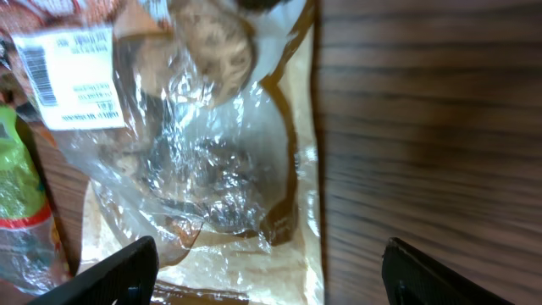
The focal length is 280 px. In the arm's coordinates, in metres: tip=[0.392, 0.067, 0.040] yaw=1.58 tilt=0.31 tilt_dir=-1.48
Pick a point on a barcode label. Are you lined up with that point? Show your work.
Barcode label: at (68, 63)
Where the gripper would land: (296, 186)
Gap right in the image ≈ -0.088 m
Gap up in the image ≈ 0.057 m
Image right, in the arm's axes = (cos(yaw), sin(yaw)) = (cos(1.58), sin(1.58)) = (-0.009, 1.000)
Image up, in the arm's axes = (-sin(yaw), cos(yaw)) = (-1.000, -0.009)
Move = gap right × image right + gap up × image up = -0.088 × (-0.009, 1.000) + 0.057 × (-1.000, -0.009) = (-0.056, -0.089) m
Goal = tip + move = (0.392, 0.067) + (-0.056, -0.089) = (0.336, -0.022) m
Length of the move = √((-0.056)² + (-0.089)²) = 0.105 m
Lined up (within 0.02 m)? 0.105 ≥ 0.02, so no
